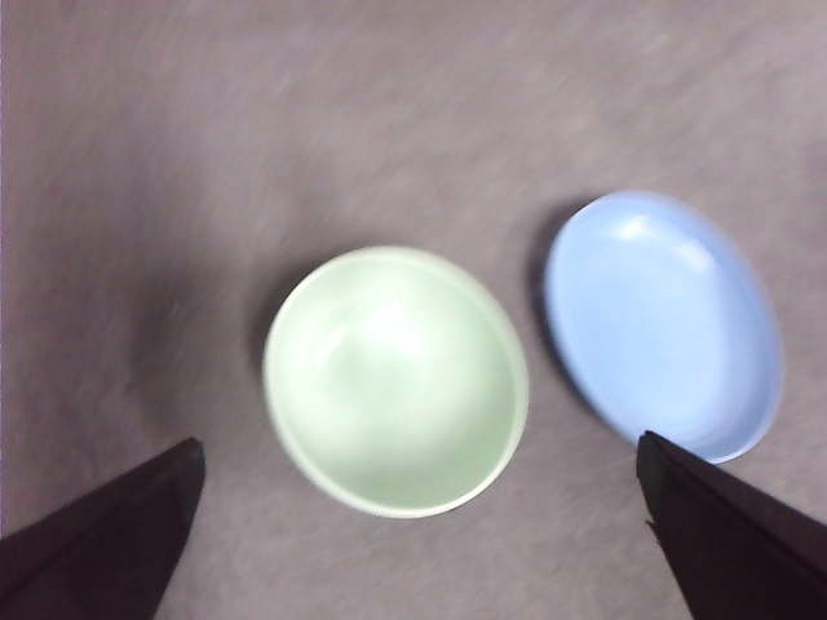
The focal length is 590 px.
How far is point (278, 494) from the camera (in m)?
0.306
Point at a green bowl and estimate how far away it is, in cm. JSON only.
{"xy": [397, 375], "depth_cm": 34.3}
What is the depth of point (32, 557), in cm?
7.9
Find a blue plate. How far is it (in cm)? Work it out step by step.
Pixel: (664, 330)
Edges: (577, 212), (753, 446)
Size in pixels = √((753 − 577)² + (446 − 212)²) = 293 px
Actual size ≈ 19.9 cm
Depth = focal length × actual size ÷ size in pixels = 590 × 19.9 ÷ 293 = 40.1 cm
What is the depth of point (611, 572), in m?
0.358
